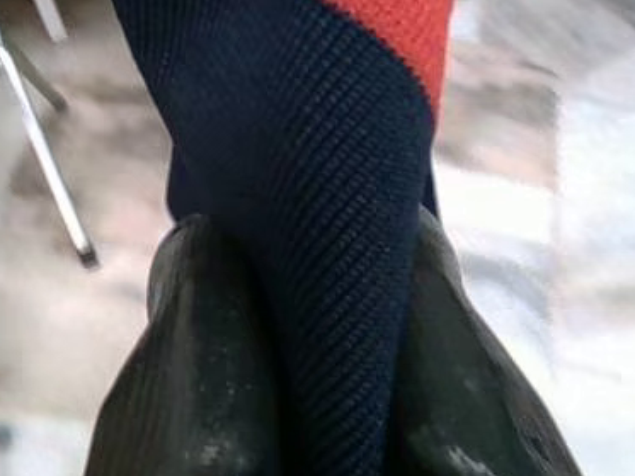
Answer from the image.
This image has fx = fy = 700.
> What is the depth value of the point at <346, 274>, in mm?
59
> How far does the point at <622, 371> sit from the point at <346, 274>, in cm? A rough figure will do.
88
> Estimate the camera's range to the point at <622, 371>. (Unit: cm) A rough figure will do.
85
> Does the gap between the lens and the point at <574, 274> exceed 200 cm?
No
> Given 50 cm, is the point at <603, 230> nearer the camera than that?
No
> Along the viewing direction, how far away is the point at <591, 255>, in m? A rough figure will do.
0.95
